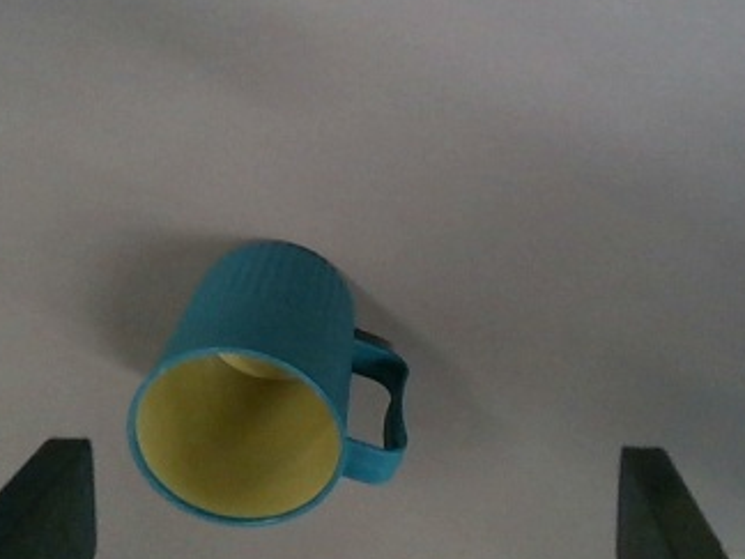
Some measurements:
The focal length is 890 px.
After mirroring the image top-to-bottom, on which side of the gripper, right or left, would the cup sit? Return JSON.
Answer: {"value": "left"}
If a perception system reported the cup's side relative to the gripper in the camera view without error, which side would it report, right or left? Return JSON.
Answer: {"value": "left"}
